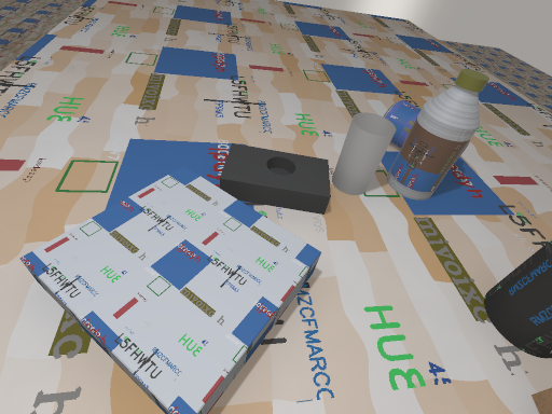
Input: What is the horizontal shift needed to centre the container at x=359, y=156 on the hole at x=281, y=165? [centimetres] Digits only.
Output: 10.3
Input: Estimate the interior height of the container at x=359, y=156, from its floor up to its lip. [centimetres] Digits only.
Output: 9.1
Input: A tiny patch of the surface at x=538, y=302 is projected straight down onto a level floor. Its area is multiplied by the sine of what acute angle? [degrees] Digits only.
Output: 0
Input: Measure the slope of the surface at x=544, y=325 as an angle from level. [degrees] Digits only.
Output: 90
